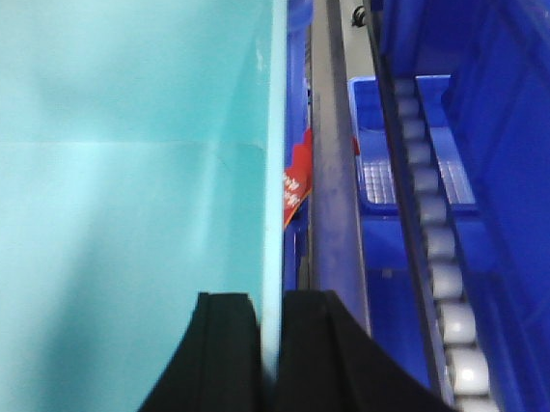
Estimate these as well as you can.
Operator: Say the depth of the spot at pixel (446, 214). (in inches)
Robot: 17.5 inches
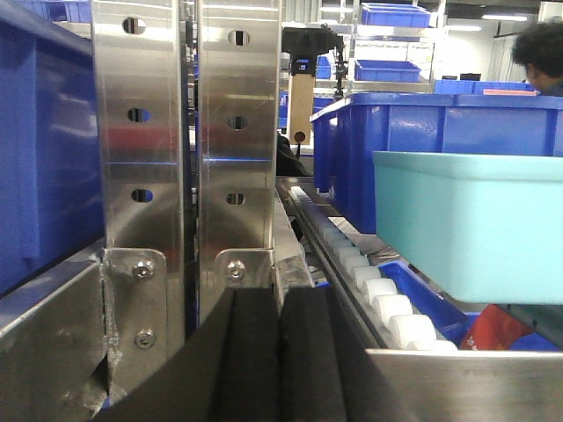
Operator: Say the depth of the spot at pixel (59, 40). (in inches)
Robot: 10.3 inches
